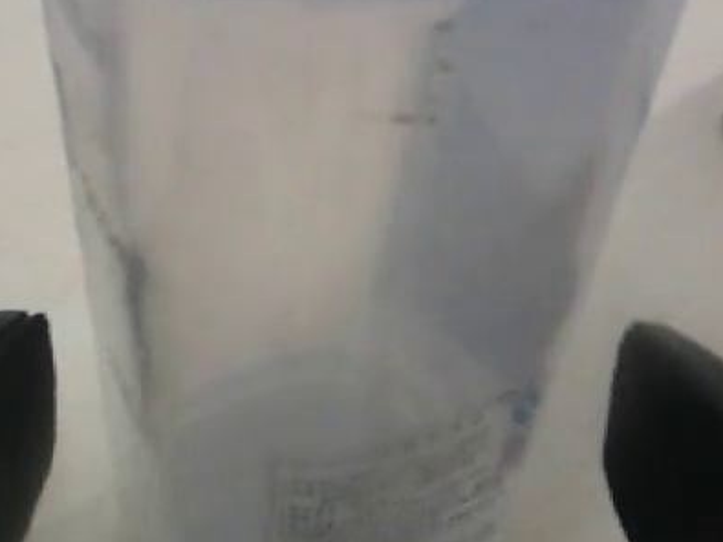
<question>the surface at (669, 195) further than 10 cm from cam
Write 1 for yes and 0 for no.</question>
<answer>1</answer>
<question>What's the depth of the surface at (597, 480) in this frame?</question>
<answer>about 19.5 cm</answer>
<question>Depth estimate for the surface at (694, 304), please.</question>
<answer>about 24.1 cm</answer>
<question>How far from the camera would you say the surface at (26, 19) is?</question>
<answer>about 35.0 cm</answer>
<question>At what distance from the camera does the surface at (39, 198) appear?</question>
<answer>about 26.0 cm</answer>
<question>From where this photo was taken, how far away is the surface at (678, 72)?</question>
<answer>about 34.3 cm</answer>
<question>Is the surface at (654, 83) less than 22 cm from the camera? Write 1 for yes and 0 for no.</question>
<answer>0</answer>
